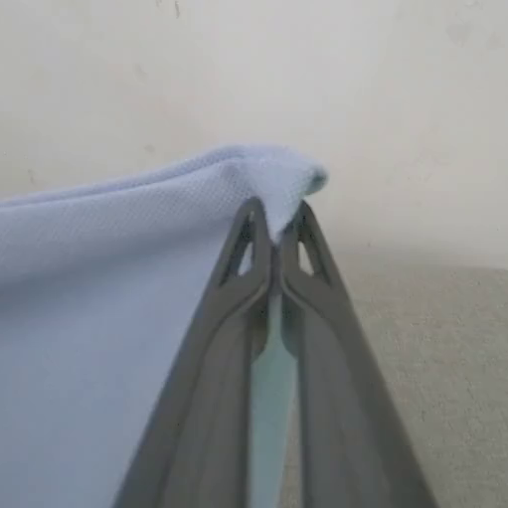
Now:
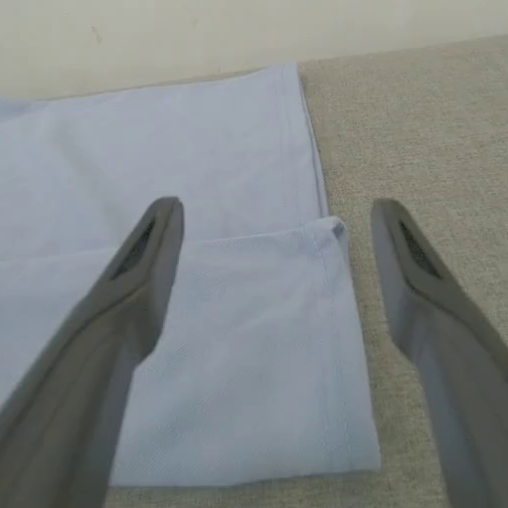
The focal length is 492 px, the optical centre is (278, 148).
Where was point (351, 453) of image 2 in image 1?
out of view
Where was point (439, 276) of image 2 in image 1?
on the gripper
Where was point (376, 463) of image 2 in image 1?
out of view
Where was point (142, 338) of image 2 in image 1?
on the gripper
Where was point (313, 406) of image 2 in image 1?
out of view
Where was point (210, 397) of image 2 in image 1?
out of view
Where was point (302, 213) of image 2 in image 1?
out of view
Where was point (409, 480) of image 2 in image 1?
out of view
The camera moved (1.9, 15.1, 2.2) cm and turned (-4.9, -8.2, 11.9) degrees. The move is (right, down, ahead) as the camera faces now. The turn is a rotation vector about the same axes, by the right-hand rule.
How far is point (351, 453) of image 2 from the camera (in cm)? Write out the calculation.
Match in image 1: out of view, so can't triangulate
Depth by eye ~ 16.6 cm
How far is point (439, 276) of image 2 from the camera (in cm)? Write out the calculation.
Match in image 1: it moves with the camera, so can't triangulate
Depth by eye ~ 8.7 cm
